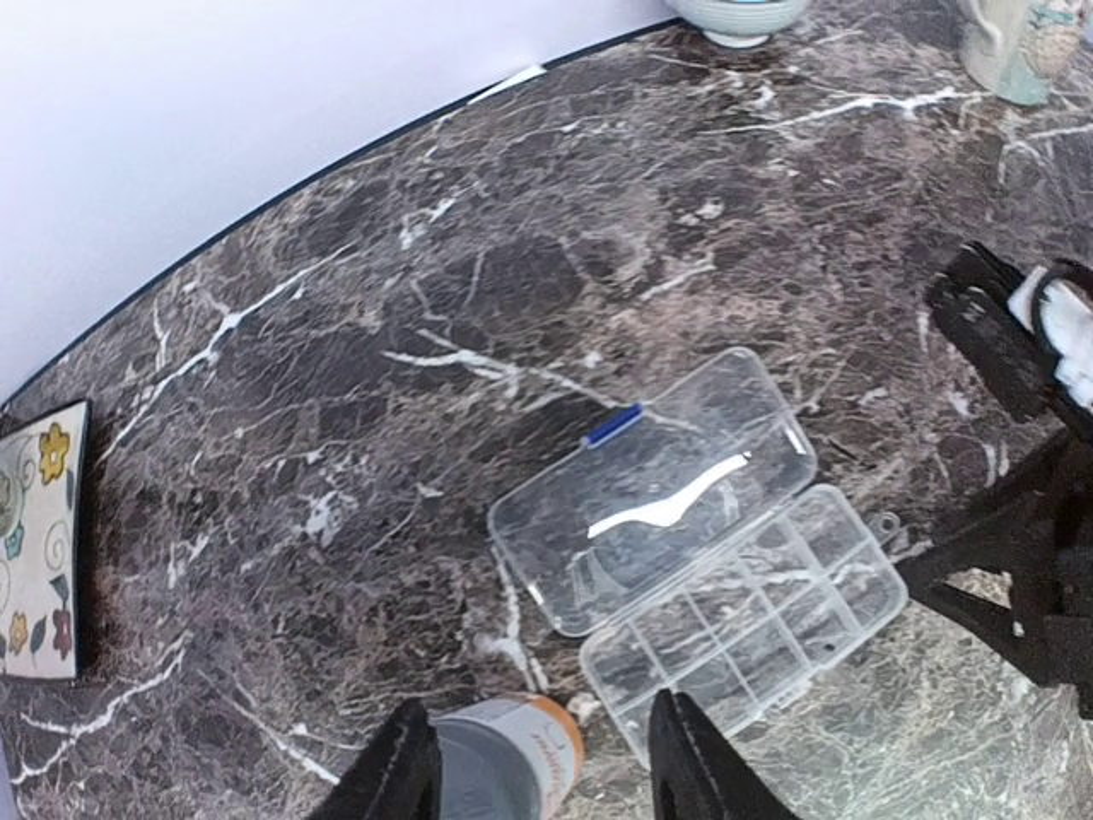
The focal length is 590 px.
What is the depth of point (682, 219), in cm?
29.8
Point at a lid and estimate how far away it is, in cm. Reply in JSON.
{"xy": [701, 462], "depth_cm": 25.2}
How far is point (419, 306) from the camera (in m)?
0.318
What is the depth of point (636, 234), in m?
0.300
